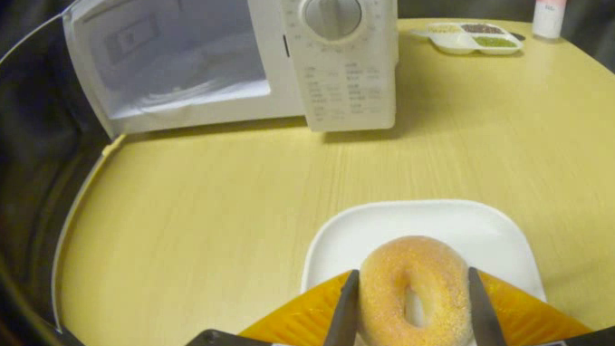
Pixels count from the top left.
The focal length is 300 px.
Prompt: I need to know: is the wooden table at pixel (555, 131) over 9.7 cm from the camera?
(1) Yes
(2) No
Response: 1

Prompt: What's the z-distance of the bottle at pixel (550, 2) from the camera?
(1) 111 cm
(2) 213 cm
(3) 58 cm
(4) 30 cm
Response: 4

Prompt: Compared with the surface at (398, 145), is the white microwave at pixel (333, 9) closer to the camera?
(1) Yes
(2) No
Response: 1

